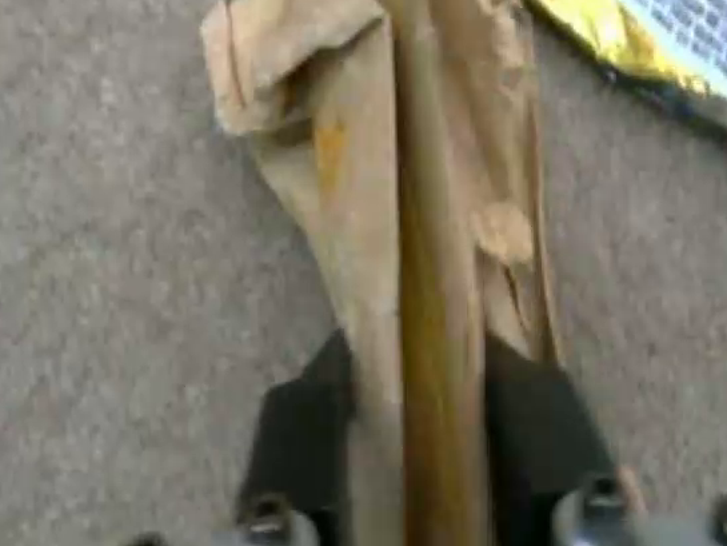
[request] Of the two, pixel (692, 104) and pixel (519, 250), which one is farther back?
[reply] pixel (692, 104)
[request] Estimate how far from the lens the tan-brown wrapper seen at (414, 227) is. Give it in centimeters. Number only.
[reply] 12.1
[request] What's the camera depth reading for pixel (300, 23)? Give it in centimeters. Number only.
[reply] 12.6
[request] Now find how far pixel (500, 220) is from the tan-brown wrapper seen at (414, 227). Give it in centimeters. Number only.
[reply] 2.1
[request] How far into the scene is pixel (699, 80), counting from the camera? Give it in centimeters. Number only.
[reply] 15.3
[request] how about pixel (450, 80), is it farther than 8 centimetres from the camera
[reply] Yes.
